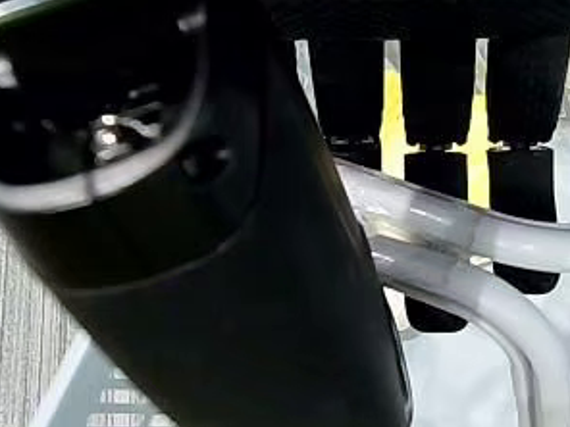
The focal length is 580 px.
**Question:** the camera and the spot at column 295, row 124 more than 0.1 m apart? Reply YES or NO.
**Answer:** NO

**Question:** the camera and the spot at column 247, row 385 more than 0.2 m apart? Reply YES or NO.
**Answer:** NO

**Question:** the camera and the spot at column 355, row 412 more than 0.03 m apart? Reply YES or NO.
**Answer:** YES

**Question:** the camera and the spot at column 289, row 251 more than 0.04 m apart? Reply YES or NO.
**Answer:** YES

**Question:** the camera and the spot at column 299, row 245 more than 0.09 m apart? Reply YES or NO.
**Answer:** NO

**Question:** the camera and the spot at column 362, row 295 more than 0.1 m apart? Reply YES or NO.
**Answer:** NO

